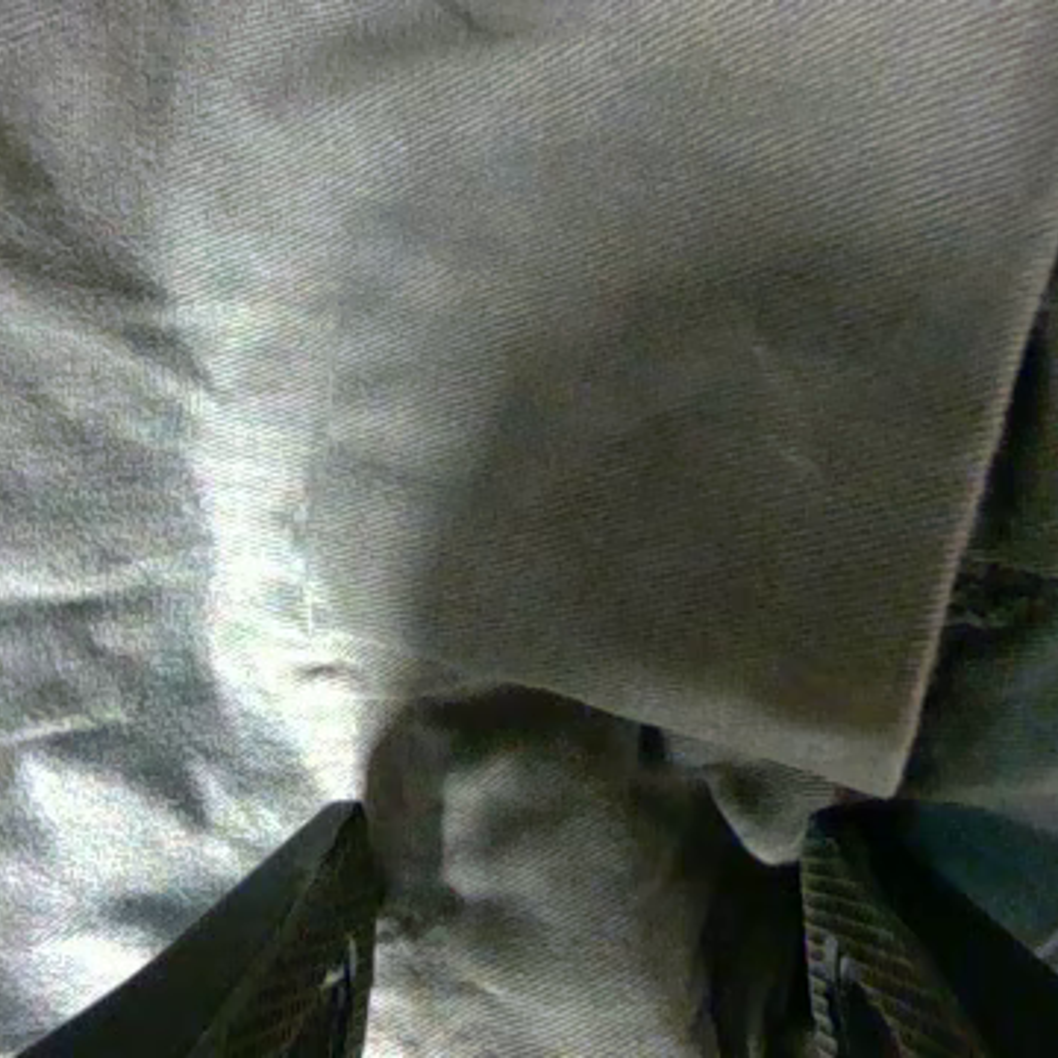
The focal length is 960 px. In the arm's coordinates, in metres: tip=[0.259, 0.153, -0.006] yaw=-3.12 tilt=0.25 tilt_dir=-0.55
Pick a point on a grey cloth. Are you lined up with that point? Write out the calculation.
Grey cloth: pixel (809, 380)
Going straight down, the gripper lands at: (580, 875)
Offset right in the picture ~ 0.019 m
Offset up in the picture ~ 0.049 m
Picture right, in the arm's axes = (cos(yaw), sin(yaw)) = (cos(-3.12), sin(-3.12)) = (-1.000, -0.022)
Picture up, in the arm's axes = (-sin(yaw), cos(yaw)) = (0.022, -1.000)
Move = offset right * picture right + offset up * picture up = 0.019 * (-1.000, -0.022) + 0.049 * (0.022, -1.000) = (-0.018, -0.049) m
Goal = tip + move = (0.259, 0.153) + (-0.018, -0.049) = (0.241, 0.104) m
Length of the move = sqrt((-0.018)**2 + (-0.049)**2) = 0.052 m
Lined up (within 0.02 m)? 0.052 >= 0.02, so no
